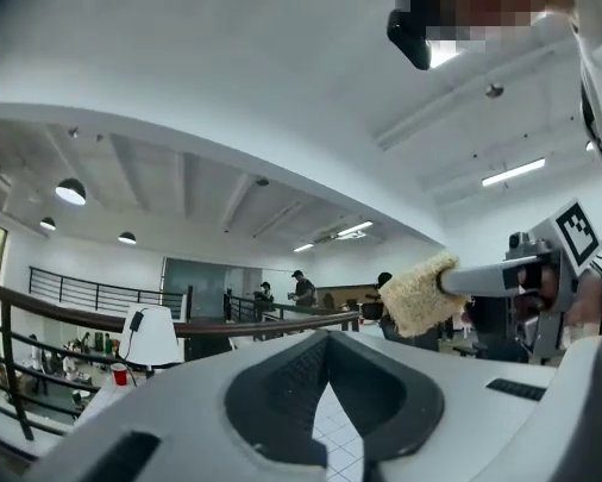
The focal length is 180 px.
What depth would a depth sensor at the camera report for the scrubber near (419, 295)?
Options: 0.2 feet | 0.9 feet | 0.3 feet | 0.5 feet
0.5 feet
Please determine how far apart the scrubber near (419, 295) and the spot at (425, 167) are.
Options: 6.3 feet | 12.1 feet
12.1 feet
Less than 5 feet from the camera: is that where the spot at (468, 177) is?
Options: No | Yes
No
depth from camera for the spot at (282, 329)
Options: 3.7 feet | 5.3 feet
3.7 feet
